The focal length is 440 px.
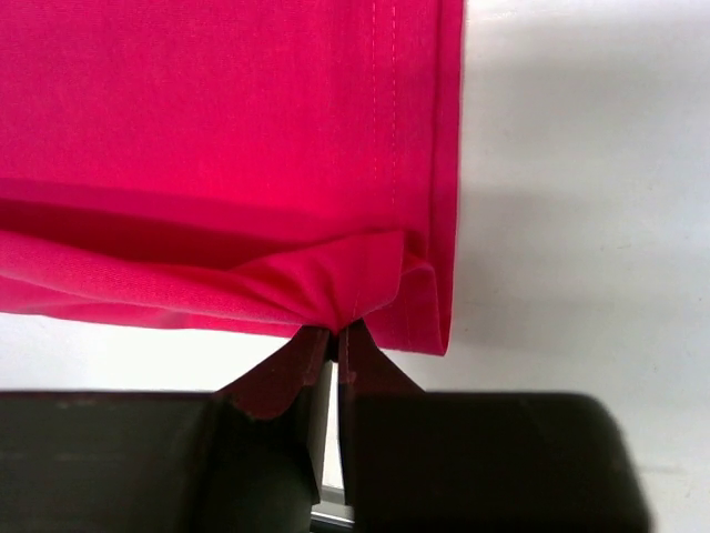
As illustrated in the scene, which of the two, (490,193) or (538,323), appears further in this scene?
(538,323)

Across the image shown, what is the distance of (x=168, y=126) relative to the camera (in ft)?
0.533

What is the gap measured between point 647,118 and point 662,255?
49 millimetres

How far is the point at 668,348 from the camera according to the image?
16.5 cm

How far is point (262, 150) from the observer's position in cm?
15.9

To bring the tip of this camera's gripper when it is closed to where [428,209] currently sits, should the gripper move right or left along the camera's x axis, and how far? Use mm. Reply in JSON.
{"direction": "right", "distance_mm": 32}

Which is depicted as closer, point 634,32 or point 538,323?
point 634,32

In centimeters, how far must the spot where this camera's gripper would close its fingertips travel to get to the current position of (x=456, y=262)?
5.2

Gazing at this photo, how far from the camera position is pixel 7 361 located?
293 millimetres

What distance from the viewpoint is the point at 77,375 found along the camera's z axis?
0.919ft

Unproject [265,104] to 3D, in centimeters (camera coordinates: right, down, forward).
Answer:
(-3.1, -5.8, 14.9)

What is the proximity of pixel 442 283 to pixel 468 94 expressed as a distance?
70 millimetres

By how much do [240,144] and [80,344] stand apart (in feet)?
0.597

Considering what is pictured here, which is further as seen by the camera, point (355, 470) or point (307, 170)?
point (307, 170)

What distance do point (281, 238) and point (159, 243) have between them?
5.9 cm

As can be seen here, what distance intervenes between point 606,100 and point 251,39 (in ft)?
0.360

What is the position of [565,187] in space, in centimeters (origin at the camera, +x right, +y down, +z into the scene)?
(6.8, -2.8, 14.0)

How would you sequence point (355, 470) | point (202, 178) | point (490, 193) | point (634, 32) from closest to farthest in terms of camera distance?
1. point (355, 470)
2. point (634, 32)
3. point (490, 193)
4. point (202, 178)

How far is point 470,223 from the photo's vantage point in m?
0.155

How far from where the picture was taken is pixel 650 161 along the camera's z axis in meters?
0.131

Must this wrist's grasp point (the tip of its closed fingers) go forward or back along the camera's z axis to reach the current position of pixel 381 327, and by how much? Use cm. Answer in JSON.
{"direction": "forward", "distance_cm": 3.2}

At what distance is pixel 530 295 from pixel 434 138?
0.071 m

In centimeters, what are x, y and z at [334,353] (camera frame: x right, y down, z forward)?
(-0.5, 2.0, 11.0)

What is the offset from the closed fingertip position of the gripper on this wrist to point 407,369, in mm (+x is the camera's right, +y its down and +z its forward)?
(31, 28, 53)

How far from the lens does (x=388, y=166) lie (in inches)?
5.92

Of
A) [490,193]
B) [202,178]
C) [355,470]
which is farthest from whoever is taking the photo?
[202,178]

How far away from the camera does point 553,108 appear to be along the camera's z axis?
0.129 m
